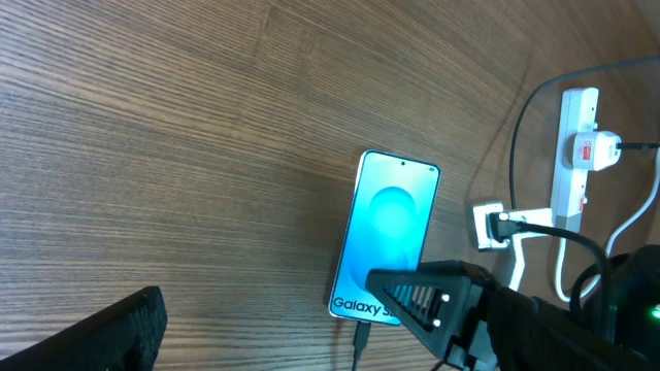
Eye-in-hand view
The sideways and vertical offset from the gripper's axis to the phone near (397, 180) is 6.0 centimetres right and 5.5 centimetres down.
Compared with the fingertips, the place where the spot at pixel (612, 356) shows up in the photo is lower.
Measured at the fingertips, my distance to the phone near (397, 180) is 21.6 centimetres.
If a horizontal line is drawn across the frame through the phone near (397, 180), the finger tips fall below it.
